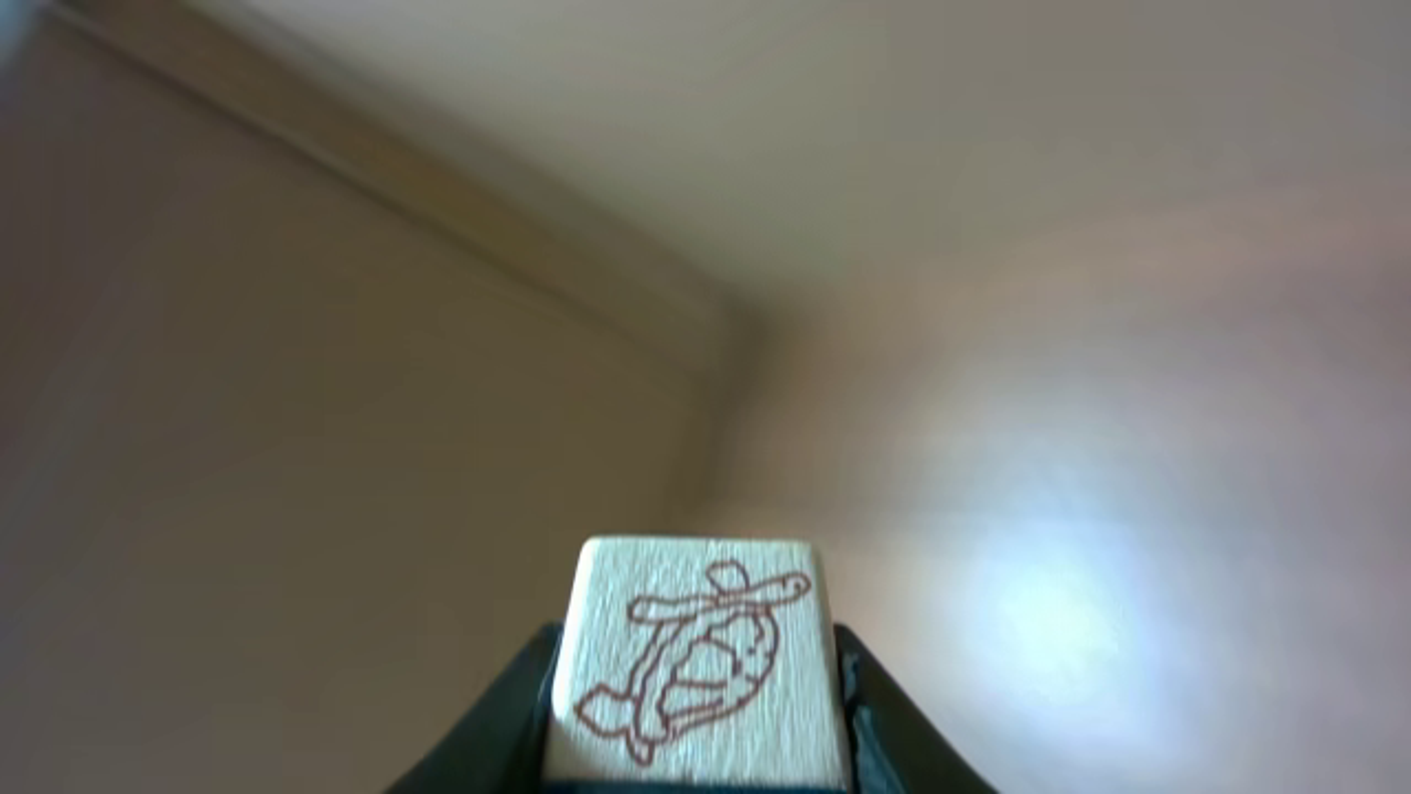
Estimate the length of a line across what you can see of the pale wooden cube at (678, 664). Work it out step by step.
Real size ≈ 2.9 cm
Endpoints: (558, 664), (834, 664)
Size in the image = 834 - 558 = 276 px
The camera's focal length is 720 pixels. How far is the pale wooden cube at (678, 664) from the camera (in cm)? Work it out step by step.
Depth = focal length × real size / size in the image = 720 × 2.9 / 276 = 7.6 cm
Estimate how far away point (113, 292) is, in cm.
57.5
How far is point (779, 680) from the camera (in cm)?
7.4
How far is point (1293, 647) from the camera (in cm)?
38.2
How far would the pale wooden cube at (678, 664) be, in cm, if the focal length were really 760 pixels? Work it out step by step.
Depth = focal length × real size / size in the image = 760 × 2.9 / 276 = 8.0 cm
